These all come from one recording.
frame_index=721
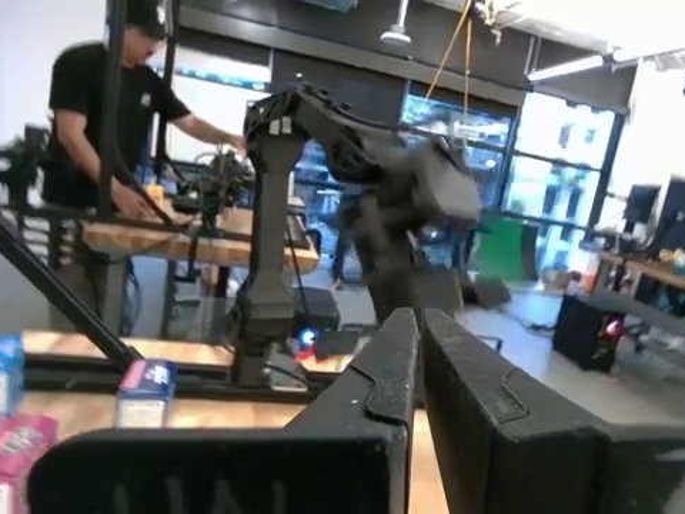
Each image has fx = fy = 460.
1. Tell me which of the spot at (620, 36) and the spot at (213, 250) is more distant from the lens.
The spot at (620, 36).
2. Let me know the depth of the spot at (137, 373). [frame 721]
0.48 m.
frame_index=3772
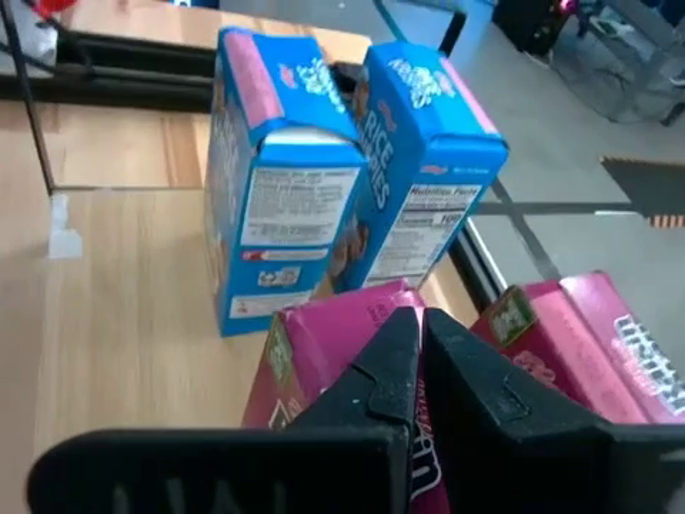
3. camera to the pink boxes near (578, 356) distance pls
0.12 m.
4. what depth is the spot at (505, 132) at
2.20 m.
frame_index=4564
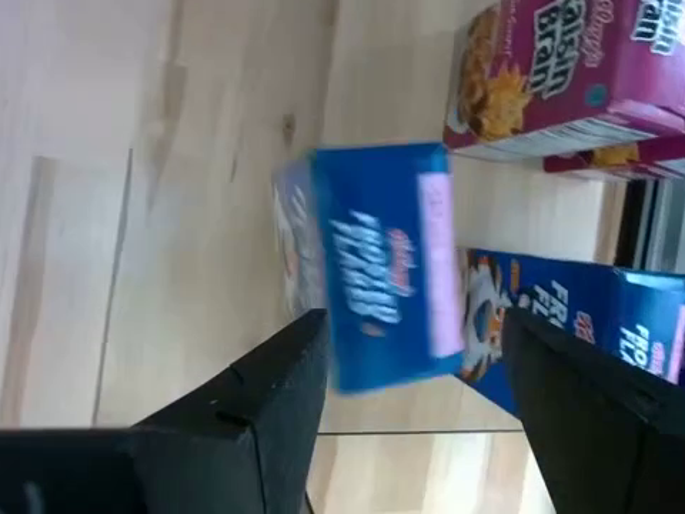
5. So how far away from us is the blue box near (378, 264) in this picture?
0.13 m.
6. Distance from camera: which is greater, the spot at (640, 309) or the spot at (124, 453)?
The spot at (640, 309).
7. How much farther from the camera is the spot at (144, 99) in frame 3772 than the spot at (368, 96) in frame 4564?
0.13 m.
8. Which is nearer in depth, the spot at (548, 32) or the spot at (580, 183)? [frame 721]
The spot at (548, 32).
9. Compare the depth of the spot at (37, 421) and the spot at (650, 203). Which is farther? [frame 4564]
The spot at (650, 203).
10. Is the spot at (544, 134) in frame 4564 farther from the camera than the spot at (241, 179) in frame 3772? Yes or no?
Yes.
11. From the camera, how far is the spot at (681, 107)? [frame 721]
3.98 m.
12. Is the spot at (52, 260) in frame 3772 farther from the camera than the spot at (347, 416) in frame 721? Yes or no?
Yes.
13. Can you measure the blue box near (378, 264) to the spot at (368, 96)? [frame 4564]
0.15 m.
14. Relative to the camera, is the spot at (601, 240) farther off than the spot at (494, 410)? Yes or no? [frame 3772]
Yes.
